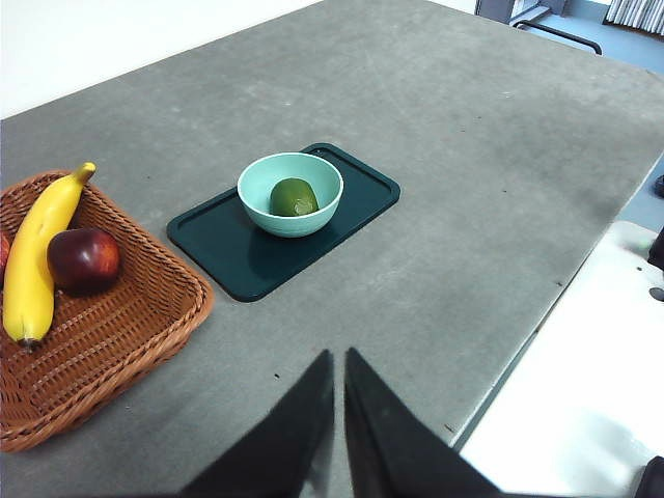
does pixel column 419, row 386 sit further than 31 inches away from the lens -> no
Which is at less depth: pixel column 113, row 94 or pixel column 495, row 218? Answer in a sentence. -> Comparing pixel column 113, row 94 and pixel column 495, row 218, the smaller distance from the camera belongs to pixel column 495, row 218.
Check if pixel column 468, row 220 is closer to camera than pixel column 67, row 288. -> no
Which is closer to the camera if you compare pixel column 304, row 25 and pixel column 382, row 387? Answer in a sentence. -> Of pixel column 304, row 25 and pixel column 382, row 387, the one in front from the camera's view is pixel column 382, row 387.
